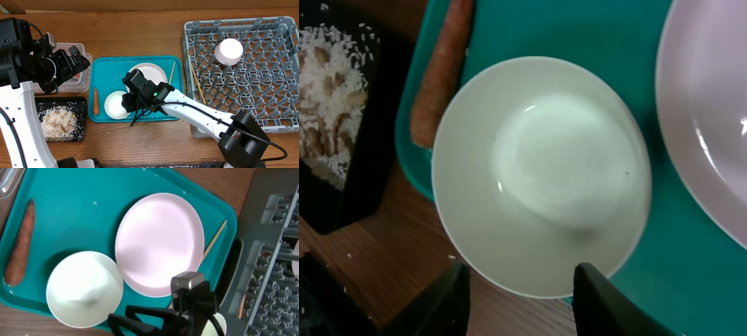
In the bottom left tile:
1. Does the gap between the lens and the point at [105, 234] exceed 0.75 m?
No
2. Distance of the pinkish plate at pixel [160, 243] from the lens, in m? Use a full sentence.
Judging by eye, the pinkish plate at pixel [160, 243] is 0.473 m from the camera.
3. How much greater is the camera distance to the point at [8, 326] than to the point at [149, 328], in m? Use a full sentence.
Seen from the camera, the point at [8, 326] lies further off than the point at [149, 328] by about 0.086 m.
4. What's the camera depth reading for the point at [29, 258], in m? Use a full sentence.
From where the picture was taken, the point at [29, 258] is about 0.365 m away.
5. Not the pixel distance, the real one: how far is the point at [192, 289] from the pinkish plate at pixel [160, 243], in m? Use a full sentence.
The distance of the point at [192, 289] from the pinkish plate at pixel [160, 243] is about 0.220 m.
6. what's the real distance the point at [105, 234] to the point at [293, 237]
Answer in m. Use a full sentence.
The point at [293, 237] lies at a distance from the point at [105, 234] of about 0.420 m.
